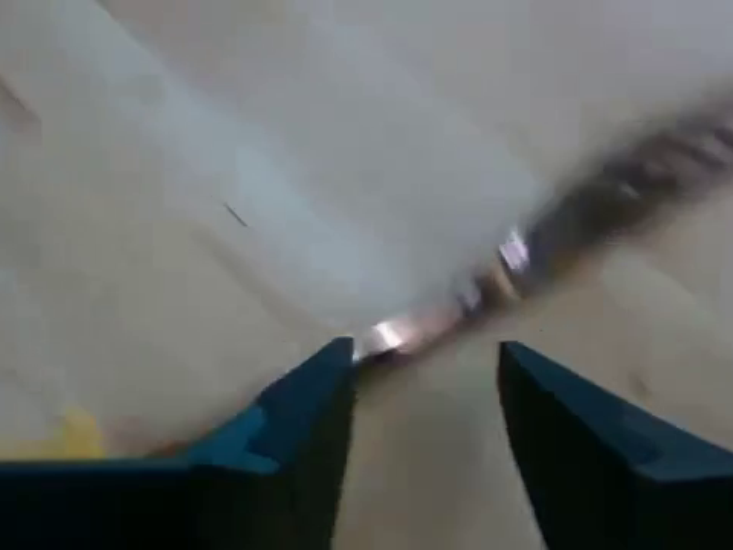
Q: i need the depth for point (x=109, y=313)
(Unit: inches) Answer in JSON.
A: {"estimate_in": 5.7}
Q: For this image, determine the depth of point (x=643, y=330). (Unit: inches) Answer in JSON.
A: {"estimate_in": 4.0}
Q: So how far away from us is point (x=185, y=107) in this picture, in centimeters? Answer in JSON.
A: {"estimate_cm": 14.5}
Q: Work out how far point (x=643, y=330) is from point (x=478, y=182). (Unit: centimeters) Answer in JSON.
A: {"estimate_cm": 4.8}
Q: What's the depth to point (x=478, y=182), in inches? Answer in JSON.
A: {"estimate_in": 4.6}
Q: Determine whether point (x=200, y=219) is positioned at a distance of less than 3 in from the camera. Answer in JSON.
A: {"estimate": false}
